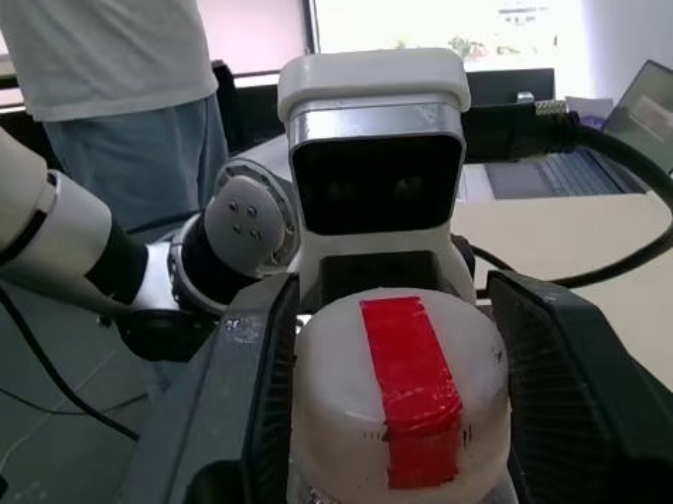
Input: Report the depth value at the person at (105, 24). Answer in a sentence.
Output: In this image, the depth of the person at (105, 24) is roughly 0.924 metres.
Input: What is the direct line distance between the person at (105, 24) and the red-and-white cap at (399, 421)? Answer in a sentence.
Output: Measured in 3D, the distance from the person at (105, 24) to the red-and-white cap at (399, 421) is 1.023 metres.
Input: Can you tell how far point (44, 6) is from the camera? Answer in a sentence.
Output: From where the picture was taken, point (44, 6) is about 0.893 metres away.
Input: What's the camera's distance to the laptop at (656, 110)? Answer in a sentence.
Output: The laptop at (656, 110) lies at roughly 1.071 metres from the camera.
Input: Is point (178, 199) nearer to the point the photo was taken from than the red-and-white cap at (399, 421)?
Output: no
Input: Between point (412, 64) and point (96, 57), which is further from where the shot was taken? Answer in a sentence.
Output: Of the two, point (96, 57) and point (412, 64), the farther is point (96, 57).
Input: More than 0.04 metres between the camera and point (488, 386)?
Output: yes
